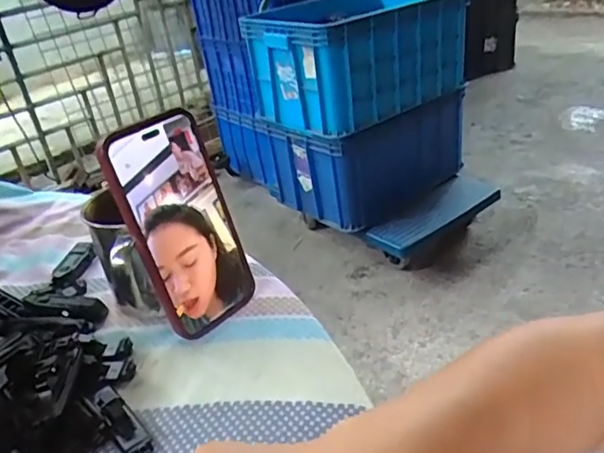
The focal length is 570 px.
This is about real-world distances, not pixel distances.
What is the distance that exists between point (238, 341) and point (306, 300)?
4.420 ft

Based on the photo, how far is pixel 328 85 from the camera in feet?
5.20

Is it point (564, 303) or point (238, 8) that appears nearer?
point (564, 303)

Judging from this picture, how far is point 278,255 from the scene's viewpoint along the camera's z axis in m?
1.91

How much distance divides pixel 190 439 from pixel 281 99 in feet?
4.92

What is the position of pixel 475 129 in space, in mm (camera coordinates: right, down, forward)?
(835, -469, 2721)

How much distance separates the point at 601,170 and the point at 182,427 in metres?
2.48

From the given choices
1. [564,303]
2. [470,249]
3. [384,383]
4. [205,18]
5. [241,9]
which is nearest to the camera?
[384,383]

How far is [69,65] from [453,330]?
209.6 cm

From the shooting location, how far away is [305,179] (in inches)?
73.10

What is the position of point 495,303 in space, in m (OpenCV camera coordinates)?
(0.554, 0.221, 1.621)

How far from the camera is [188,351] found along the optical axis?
414 mm

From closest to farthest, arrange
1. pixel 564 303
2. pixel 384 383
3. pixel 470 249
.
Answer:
1. pixel 384 383
2. pixel 564 303
3. pixel 470 249

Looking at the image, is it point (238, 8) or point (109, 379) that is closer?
point (109, 379)

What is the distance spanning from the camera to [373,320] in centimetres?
164.0

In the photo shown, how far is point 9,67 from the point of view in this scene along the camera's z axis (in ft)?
8.32

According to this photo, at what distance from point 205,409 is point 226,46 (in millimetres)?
2206

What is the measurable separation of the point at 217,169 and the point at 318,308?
1.13 m

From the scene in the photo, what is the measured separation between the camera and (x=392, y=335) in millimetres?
1585

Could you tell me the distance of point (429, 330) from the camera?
5.227 feet

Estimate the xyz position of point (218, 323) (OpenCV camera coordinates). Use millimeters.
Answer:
(-65, 75, 437)

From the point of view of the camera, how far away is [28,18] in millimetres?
2441

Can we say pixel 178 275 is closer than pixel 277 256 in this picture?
Yes
